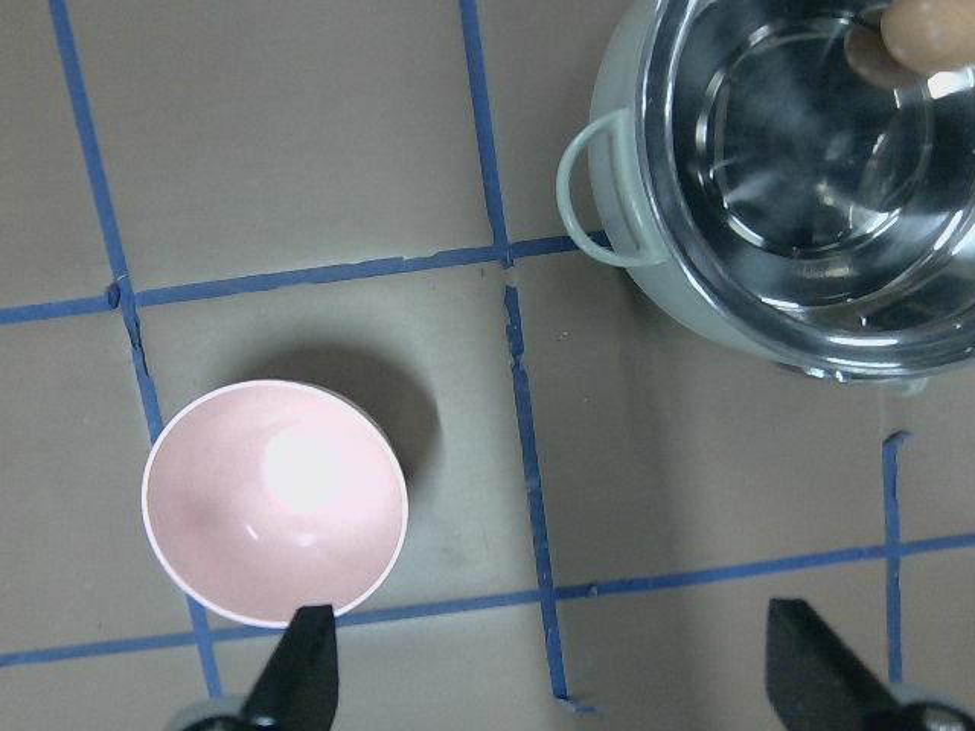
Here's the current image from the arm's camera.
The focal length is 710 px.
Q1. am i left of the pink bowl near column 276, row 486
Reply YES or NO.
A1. NO

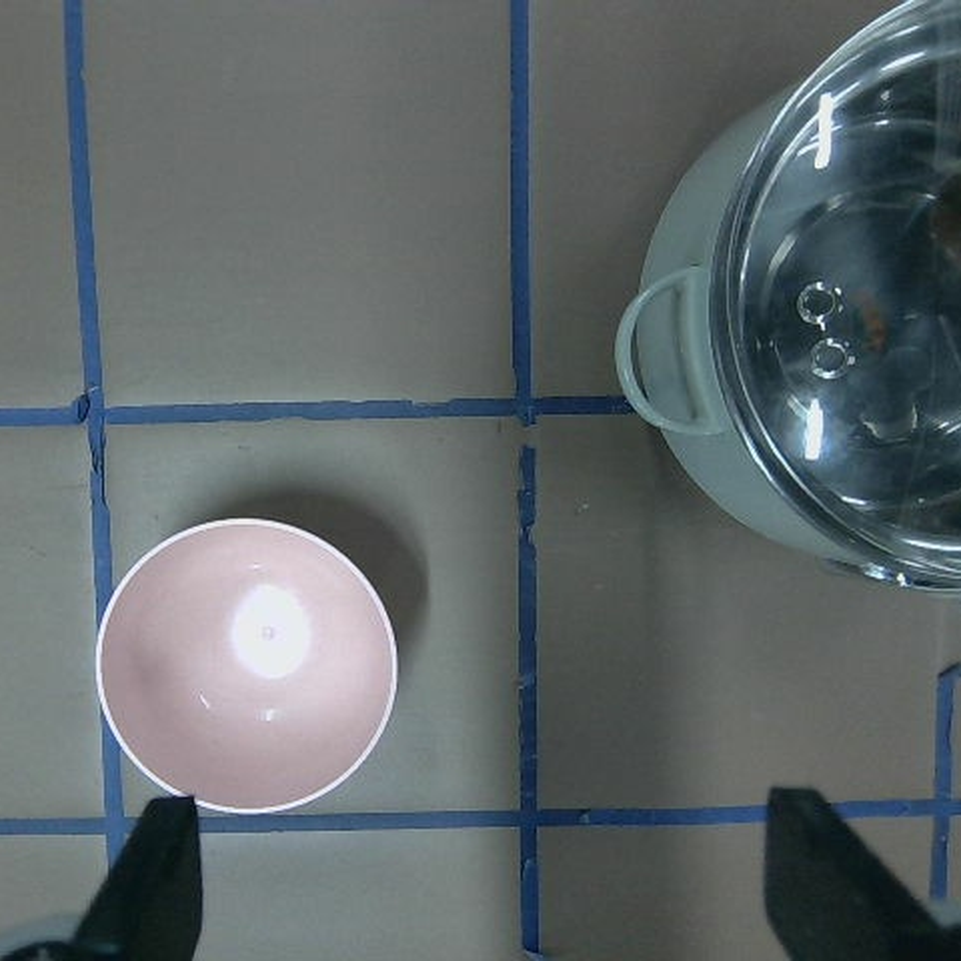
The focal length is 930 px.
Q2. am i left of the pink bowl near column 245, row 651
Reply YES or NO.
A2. NO

